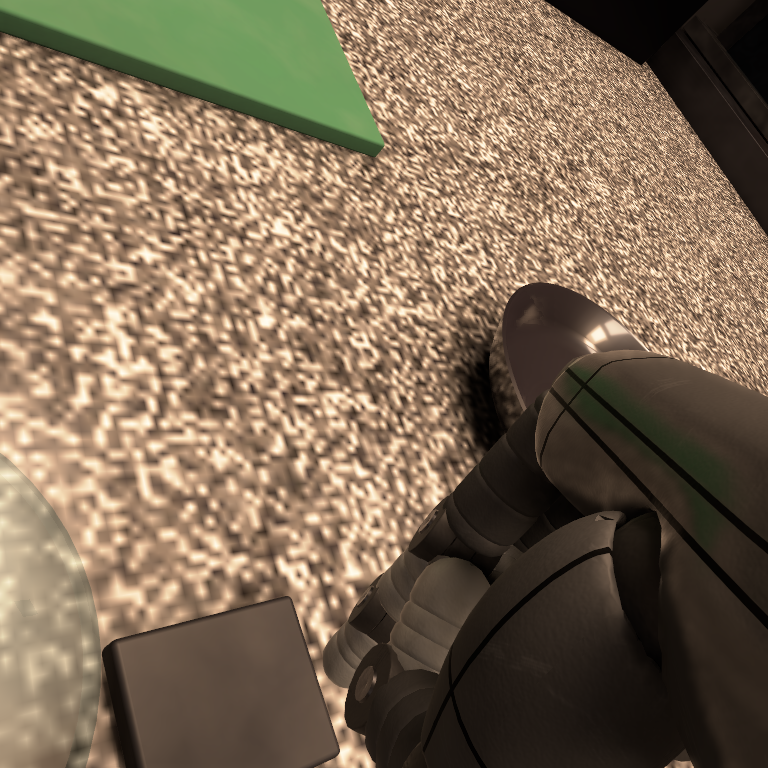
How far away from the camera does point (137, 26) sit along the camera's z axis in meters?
0.345

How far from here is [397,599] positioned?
13.3 centimetres

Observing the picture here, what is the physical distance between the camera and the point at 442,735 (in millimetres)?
82

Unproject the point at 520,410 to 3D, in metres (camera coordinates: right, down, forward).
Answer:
(0.062, 0.012, 0.325)

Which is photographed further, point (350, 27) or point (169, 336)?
point (350, 27)

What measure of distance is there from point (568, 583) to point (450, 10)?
2.411 ft

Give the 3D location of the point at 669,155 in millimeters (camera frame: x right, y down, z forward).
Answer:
(375, -300, 939)

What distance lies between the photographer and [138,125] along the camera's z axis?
326mm

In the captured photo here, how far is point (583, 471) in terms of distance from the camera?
94 mm

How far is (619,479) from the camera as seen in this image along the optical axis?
85 mm

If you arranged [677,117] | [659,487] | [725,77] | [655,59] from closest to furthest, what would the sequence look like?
[659,487] < [677,117] < [655,59] < [725,77]

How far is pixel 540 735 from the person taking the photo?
0.073 metres

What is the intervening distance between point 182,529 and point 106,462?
0.032m

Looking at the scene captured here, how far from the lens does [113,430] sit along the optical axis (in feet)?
0.776

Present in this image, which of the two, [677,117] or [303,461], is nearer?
[303,461]

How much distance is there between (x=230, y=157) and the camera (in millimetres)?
355

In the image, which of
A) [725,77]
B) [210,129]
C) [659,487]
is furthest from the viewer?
[725,77]

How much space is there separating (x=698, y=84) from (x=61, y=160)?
112.1 cm

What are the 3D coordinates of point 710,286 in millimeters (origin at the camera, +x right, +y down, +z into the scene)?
(336, -100, 737)

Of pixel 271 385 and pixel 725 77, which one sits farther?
pixel 725 77

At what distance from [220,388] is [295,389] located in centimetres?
3.5

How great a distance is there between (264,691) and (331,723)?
0.080ft

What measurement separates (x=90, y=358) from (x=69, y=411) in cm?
2.3
